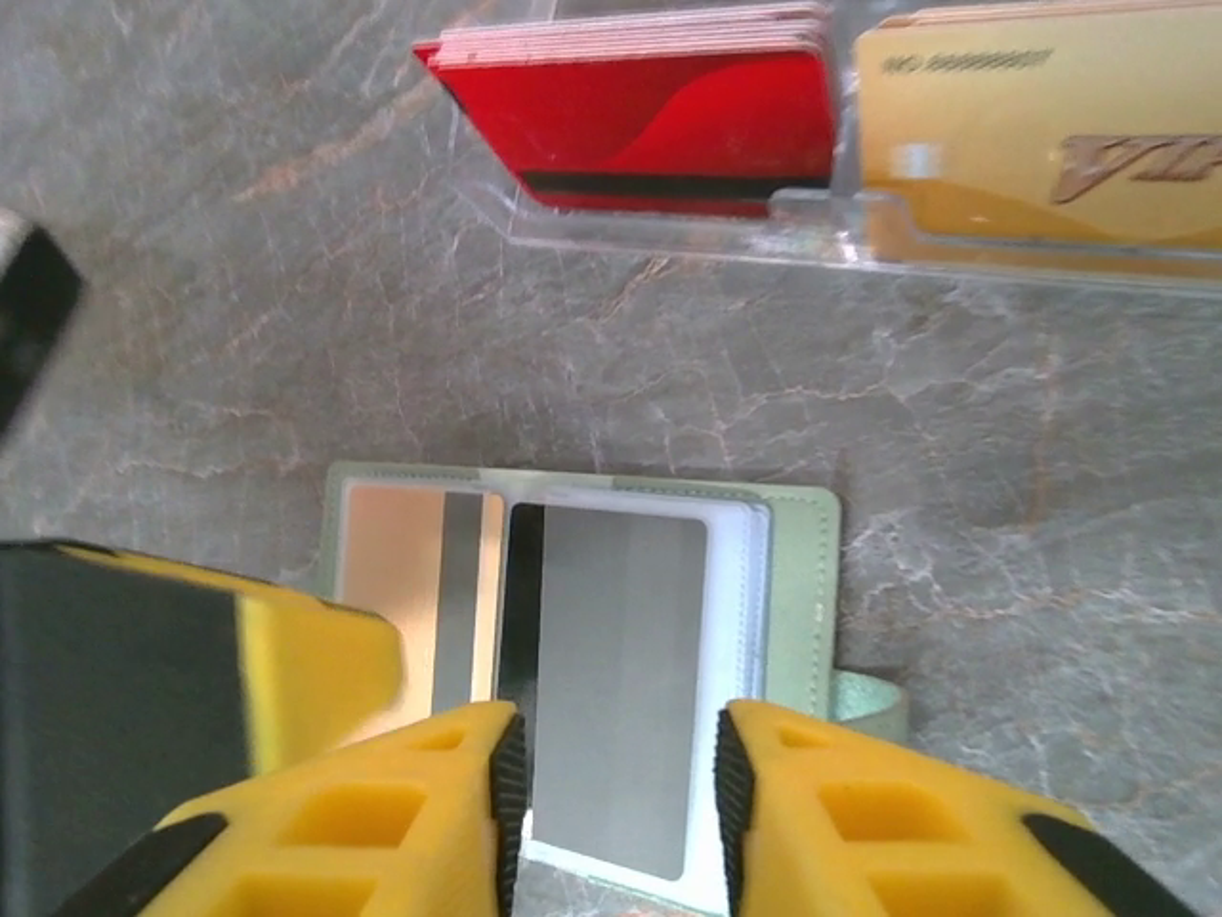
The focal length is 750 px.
A ruler laid along the grey card at x=621, y=572 would read about 8.6 cm.
The range from the camera to the tan-gold plastic credit card at x=1024, y=128 is 12.8 cm.
